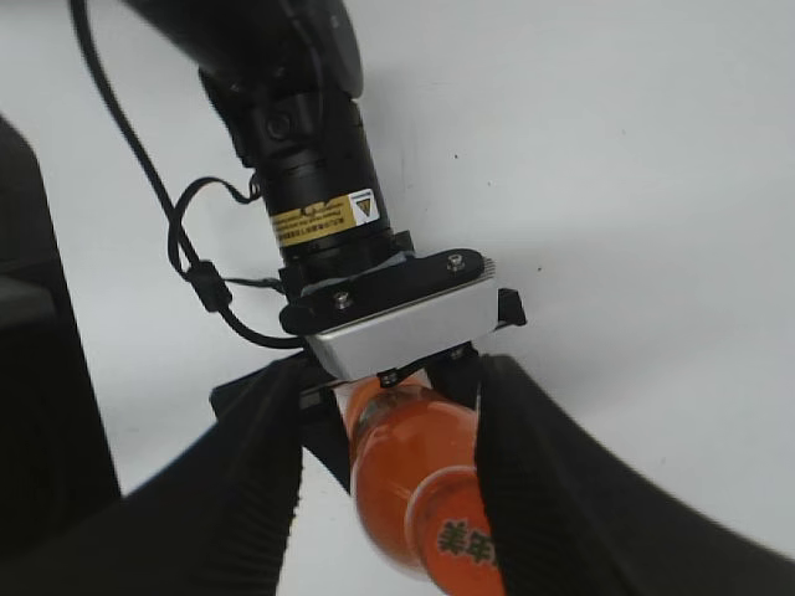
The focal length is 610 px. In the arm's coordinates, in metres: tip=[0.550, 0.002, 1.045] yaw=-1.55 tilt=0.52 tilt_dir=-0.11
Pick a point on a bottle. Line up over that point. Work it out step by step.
Bottle: at (417, 502)
Going straight down, the gripper lands at: (370, 372)
Gap right in the image ≈ 0.009 m
Gap up in the image ≈ -0.028 m
Image right, in the arm's axes = (cos(yaw), sin(yaw)) = (cos(-1.55), sin(-1.55)) = (0.021, -1.000)
Image up, in the arm's axes = (-sin(yaw), cos(yaw)) = (1.000, 0.021)
Move = gap right · image right + gap up · image up = 0.009 · (0.021, -1.000) + (-0.028) · (1.000, 0.021) = (-0.028, -0.010) m
Target = tip + move = (0.550, 0.002) + (-0.028, -0.010) = (0.522, -0.008) m
Distance to move = √((-0.028)² + (-0.010)²) = 0.030 m
Lined up before moving (within 0.02 m)? 0.030 ≥ 0.02, so no
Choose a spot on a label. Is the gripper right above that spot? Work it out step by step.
Label: at (318, 220)
Going straight down, the gripper lands at: (370, 372)
Gap right in the image ≈ -0.020 m
Gap up in the image ≈ 0.061 m
Image right, in the arm's axes = (cos(yaw), sin(yaw)) = (cos(-1.55), sin(-1.55)) = (0.021, -1.000)
Image up, in the arm's axes = (-sin(yaw), cos(yaw)) = (1.000, 0.021)
Move = gap right · image right + gap up · image up = -0.020 · (0.021, -1.000) + 0.061 · (1.000, 0.021) = (0.061, 0.021) m
Target = tip + move = (0.550, 0.002) + (0.061, 0.021) = (0.611, 0.023) m
Distance to move = √(0.061² + 0.021²) = 0.065 m
Lined up (within 0.02 m)? 0.065 ≥ 0.02, so no
